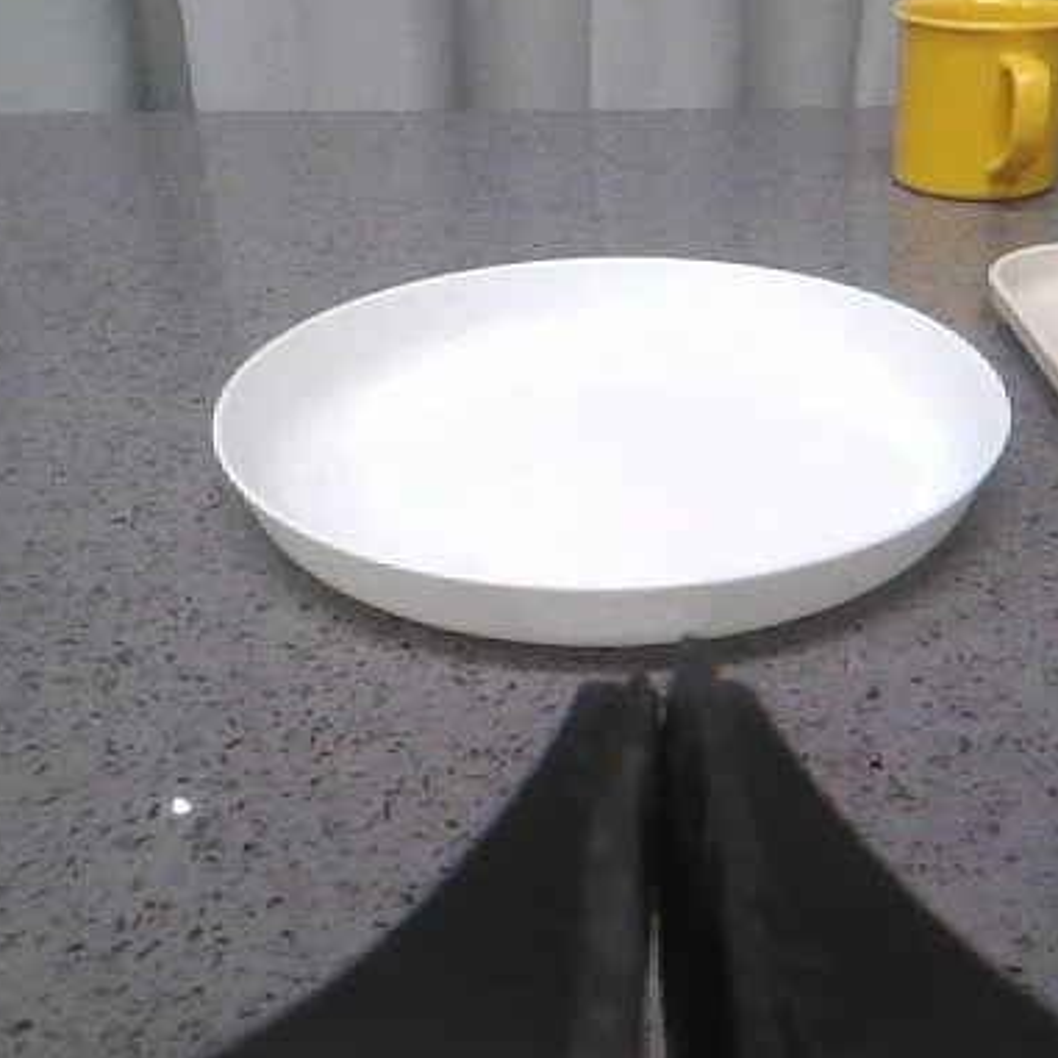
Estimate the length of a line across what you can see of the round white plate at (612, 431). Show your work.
Real size ≈ 17.3 cm
Edges: (215, 451), (1003, 451)
Size in the image = 1003 - 215 = 788 px
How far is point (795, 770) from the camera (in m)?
0.101
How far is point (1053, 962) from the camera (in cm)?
19.5
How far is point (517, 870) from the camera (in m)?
0.086
